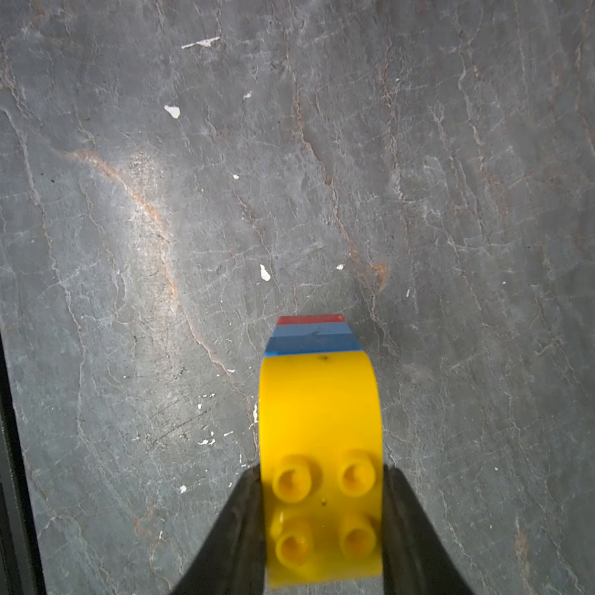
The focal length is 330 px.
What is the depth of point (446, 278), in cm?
24.3
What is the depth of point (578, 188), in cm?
24.0
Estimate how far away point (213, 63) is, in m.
0.220
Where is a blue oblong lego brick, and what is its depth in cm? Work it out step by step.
Pixel: (307, 343)
Edges: (265, 346), (357, 340)
Apparent size = √((357 − 265)² + (346 − 340)²) = 92 px
Physical size ≈ 3.1 cm
Distance from the camera = focal length × physical size ÷ apparent size = 330 × 3.1 ÷ 92 = 11.1 cm
